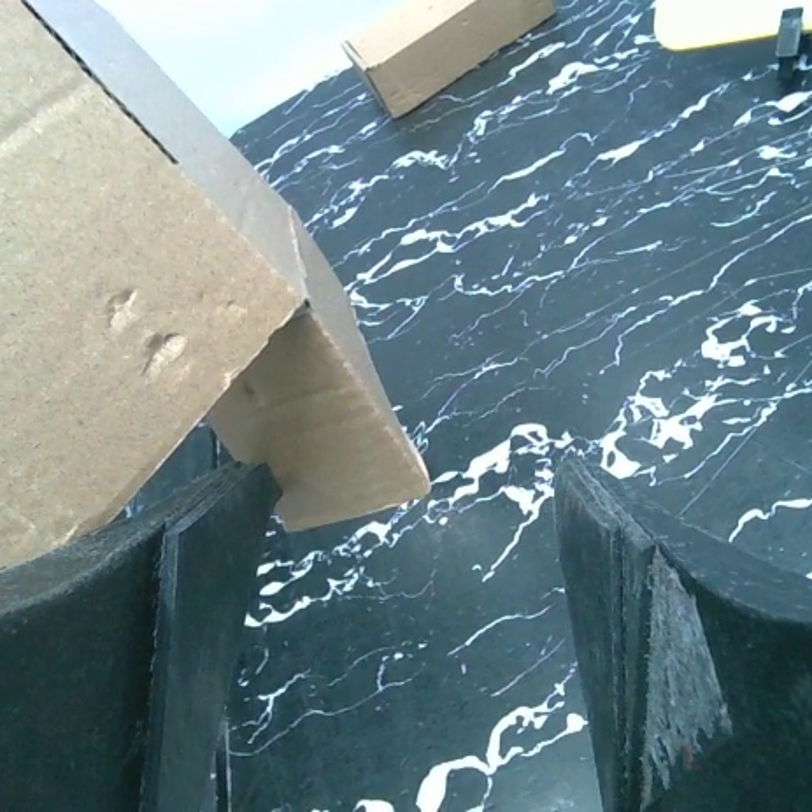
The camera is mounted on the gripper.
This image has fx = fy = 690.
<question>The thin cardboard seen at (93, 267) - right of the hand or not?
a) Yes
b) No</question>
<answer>b</answer>
